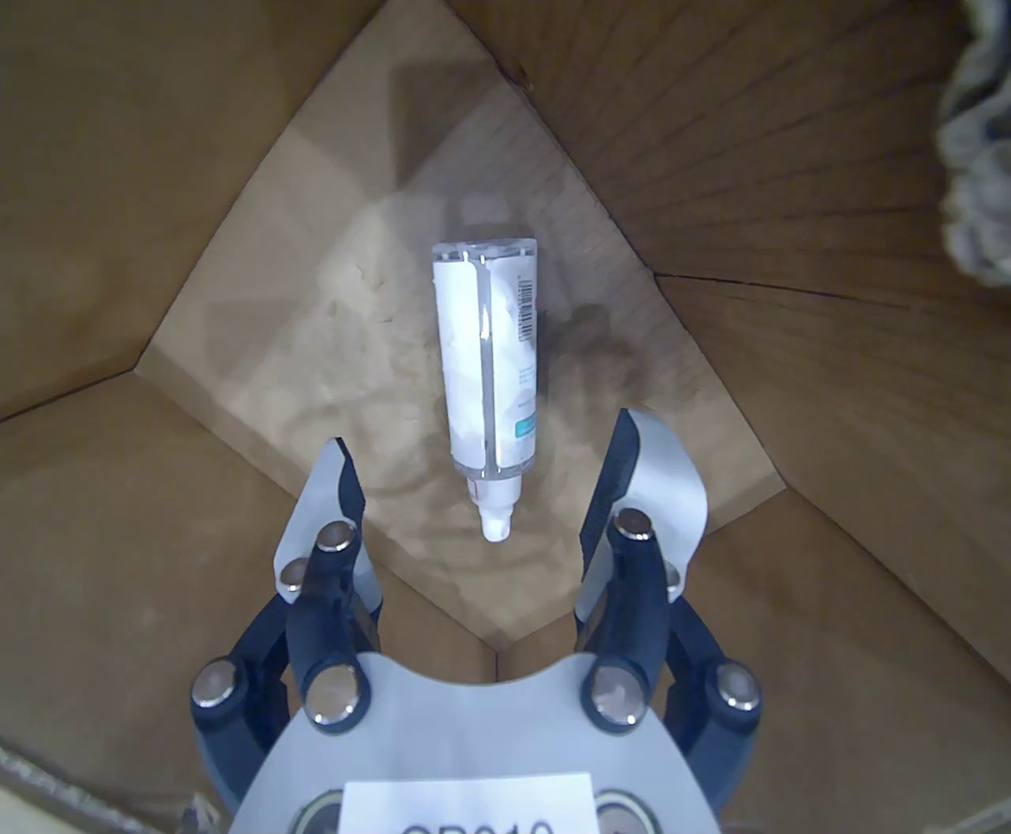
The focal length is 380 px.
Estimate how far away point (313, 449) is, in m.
0.21
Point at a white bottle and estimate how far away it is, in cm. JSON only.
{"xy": [486, 285], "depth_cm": 13.8}
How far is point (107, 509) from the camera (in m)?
0.15
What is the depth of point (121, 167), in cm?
9.7
